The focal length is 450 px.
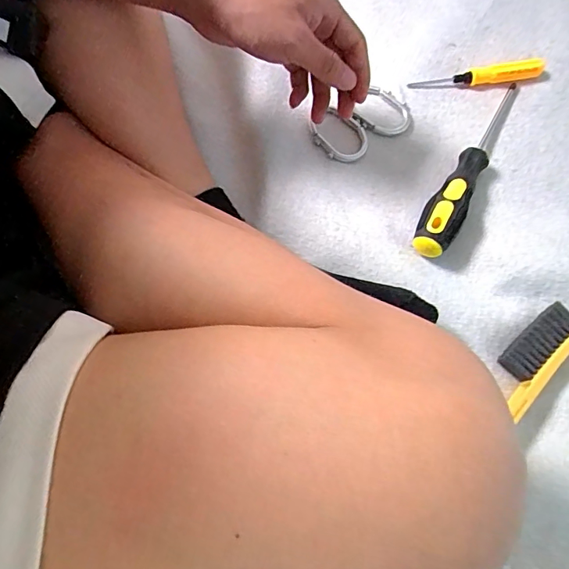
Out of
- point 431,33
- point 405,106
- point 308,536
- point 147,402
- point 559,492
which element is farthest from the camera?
point 431,33

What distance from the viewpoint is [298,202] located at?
379mm

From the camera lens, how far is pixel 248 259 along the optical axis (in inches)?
8.36

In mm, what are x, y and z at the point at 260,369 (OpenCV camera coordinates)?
(-9, 31, 163)

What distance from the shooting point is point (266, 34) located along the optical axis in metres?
0.298

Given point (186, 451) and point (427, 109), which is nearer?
point (186, 451)

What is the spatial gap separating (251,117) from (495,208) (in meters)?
0.232

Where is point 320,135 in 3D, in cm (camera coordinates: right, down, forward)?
(3.3, -13.4, 40.5)

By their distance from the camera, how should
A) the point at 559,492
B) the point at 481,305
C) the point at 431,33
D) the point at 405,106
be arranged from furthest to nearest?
the point at 431,33
the point at 405,106
the point at 481,305
the point at 559,492

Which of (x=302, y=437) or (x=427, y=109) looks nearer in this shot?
(x=302, y=437)

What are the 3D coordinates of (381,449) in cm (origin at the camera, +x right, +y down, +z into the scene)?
(3.0, 5.2, 14.1)

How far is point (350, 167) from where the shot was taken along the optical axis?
0.407 m

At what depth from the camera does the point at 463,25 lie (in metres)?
0.461

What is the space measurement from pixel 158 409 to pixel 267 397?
0.041 meters

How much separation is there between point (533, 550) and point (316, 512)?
0.243 m

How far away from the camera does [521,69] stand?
431mm

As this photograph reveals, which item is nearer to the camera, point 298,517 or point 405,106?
point 298,517

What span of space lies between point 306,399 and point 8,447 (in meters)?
0.112

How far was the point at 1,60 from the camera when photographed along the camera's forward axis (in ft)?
0.940

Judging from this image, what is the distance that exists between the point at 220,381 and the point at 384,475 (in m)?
0.063

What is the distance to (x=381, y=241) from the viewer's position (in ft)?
1.210

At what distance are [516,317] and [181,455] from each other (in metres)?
0.297

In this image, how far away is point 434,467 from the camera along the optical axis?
14.0cm
